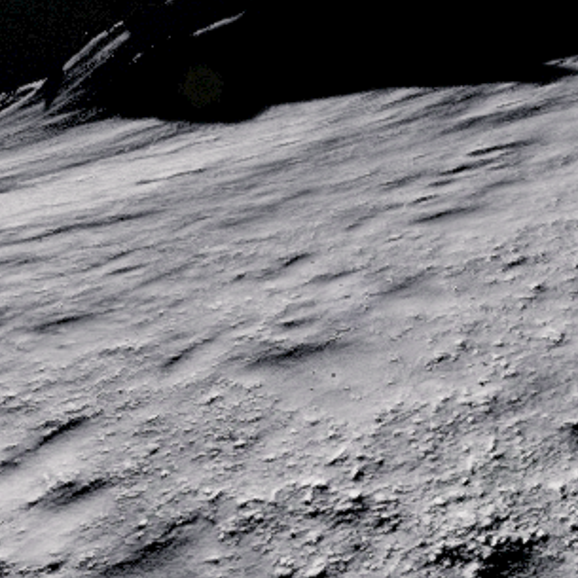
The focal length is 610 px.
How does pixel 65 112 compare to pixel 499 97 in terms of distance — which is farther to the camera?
pixel 65 112

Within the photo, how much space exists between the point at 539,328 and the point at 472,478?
2.06m

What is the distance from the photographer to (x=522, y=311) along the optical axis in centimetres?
624

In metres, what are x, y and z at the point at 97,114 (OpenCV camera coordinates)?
(-14.10, -12.83, 42.38)

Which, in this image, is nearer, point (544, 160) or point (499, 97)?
point (544, 160)

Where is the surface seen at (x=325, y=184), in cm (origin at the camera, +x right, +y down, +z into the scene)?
(76, -232, 1304)

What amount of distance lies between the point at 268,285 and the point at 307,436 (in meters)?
3.48

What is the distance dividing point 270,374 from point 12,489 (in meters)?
2.44

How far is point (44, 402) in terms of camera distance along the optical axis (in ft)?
22.1

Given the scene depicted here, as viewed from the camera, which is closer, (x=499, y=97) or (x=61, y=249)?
(x=61, y=249)

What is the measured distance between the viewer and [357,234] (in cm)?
955

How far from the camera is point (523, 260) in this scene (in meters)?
7.31

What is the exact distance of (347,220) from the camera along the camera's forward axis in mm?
10295

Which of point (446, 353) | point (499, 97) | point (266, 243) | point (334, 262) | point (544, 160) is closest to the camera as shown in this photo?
point (446, 353)

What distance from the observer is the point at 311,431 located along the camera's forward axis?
17.2ft

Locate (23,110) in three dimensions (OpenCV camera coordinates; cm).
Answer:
(-2755, -1847, 5945)

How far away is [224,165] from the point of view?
18.0 m

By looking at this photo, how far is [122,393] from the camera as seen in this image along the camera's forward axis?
258 inches

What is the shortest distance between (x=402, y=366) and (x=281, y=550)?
216cm

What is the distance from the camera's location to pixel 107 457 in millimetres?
5553

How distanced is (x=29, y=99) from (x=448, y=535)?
74.8 metres

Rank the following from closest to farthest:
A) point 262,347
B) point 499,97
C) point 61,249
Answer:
point 262,347
point 61,249
point 499,97

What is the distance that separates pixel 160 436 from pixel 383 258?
4.01 metres
